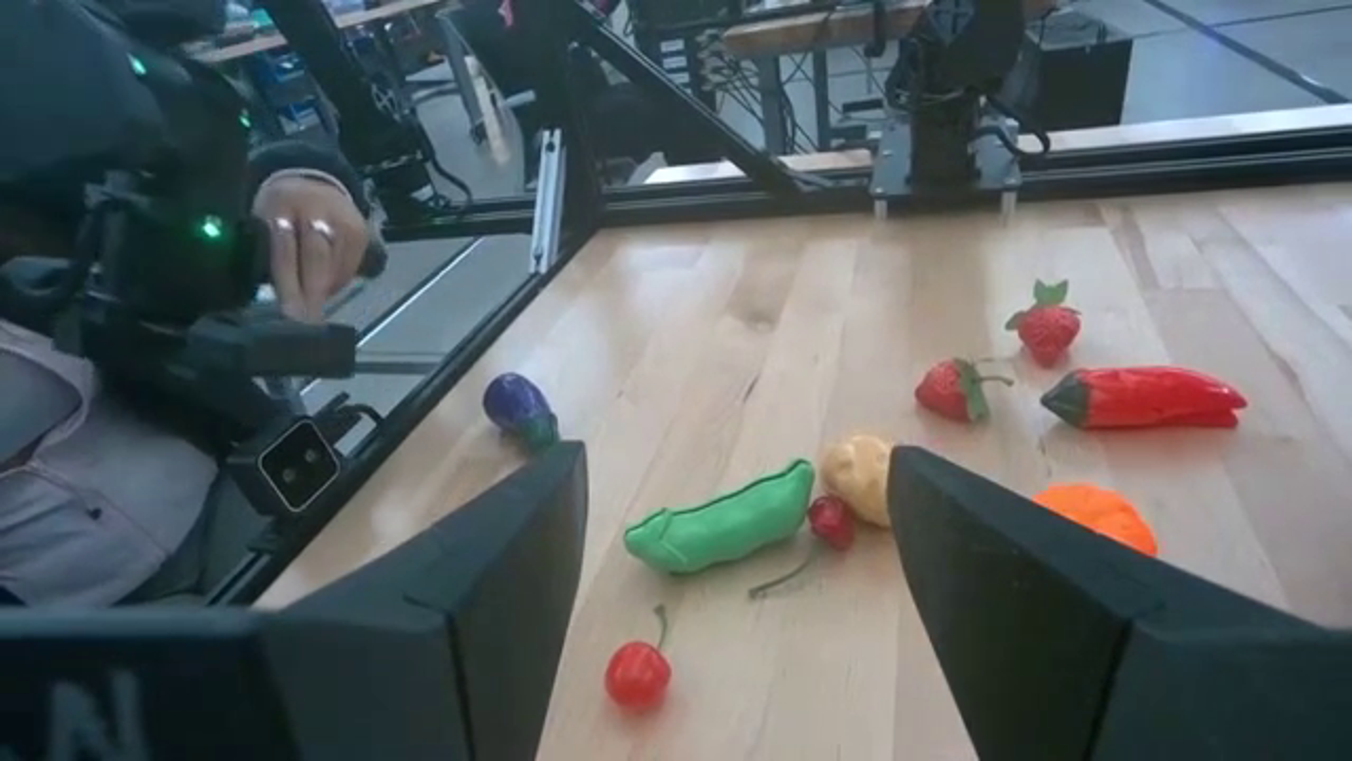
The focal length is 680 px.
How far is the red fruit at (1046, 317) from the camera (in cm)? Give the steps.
True size ~ 3.0 cm
Edges: (1032, 306), (1074, 338)
Size in the image = sqrt((1074 - 1032)**2 + (338 - 306)**2) = 53 px
Distance = focal length * true size / size in the image = 680 * 3.0 / 53 = 38.5 cm
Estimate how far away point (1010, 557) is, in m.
0.072
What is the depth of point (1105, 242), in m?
0.517
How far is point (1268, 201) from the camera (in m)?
0.521
